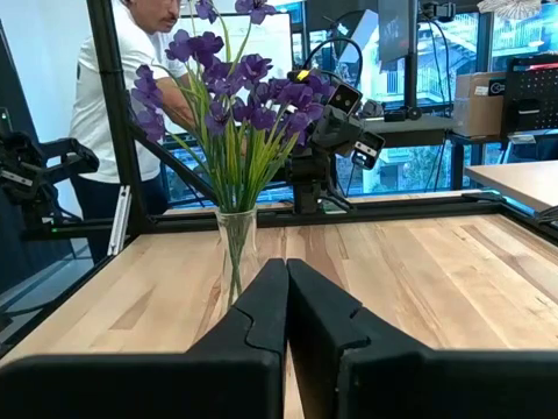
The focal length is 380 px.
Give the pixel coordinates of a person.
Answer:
(90,105)

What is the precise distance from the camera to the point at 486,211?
76.1 cm

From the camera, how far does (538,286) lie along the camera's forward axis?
0.49 meters

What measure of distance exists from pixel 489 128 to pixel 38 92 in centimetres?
312.3

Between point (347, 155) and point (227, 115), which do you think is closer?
point (227, 115)

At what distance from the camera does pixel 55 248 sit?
9.543 feet

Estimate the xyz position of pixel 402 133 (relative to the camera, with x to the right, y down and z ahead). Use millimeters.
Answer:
(346, -214, 1088)

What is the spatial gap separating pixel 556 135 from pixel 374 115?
5.317 feet

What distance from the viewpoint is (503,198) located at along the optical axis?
30.71 inches

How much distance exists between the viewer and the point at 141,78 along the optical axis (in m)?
0.40

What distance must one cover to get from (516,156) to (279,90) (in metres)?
2.63

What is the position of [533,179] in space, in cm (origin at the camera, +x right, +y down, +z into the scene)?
(64.7, -7.6, 100.7)

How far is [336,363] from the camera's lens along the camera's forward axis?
0.206 feet

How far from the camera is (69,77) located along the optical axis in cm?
285.8

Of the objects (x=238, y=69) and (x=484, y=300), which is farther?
(x=484, y=300)

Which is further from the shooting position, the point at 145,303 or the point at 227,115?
the point at 145,303

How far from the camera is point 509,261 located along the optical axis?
1.842 feet

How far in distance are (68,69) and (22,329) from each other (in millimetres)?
3014
